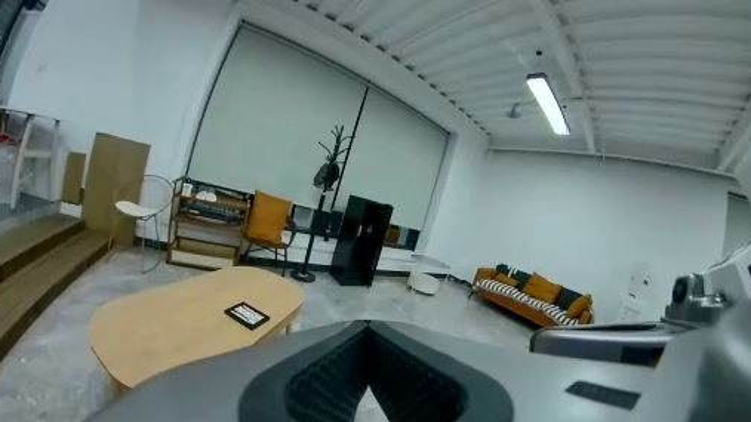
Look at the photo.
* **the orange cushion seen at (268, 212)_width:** 0.37 m
